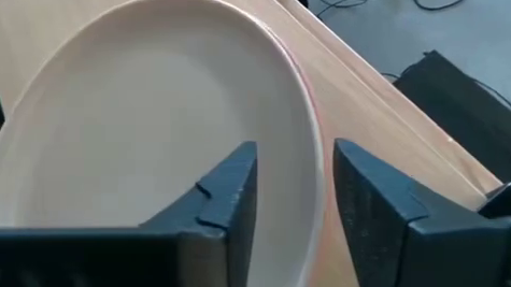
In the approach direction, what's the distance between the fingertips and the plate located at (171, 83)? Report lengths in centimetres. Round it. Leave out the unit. 7
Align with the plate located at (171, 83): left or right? left
